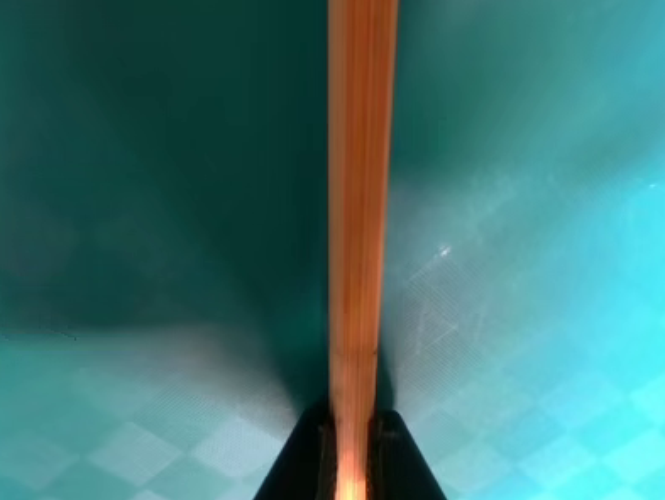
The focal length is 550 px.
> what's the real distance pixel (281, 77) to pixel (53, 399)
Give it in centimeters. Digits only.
6.5
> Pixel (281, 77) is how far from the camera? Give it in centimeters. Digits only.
6.5
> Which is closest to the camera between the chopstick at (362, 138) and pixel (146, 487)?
chopstick at (362, 138)
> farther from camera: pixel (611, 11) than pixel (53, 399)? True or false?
false
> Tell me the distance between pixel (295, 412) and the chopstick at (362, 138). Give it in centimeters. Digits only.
5.0
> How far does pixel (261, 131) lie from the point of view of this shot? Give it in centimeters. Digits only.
6.8
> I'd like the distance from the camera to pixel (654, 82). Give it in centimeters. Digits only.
6.9
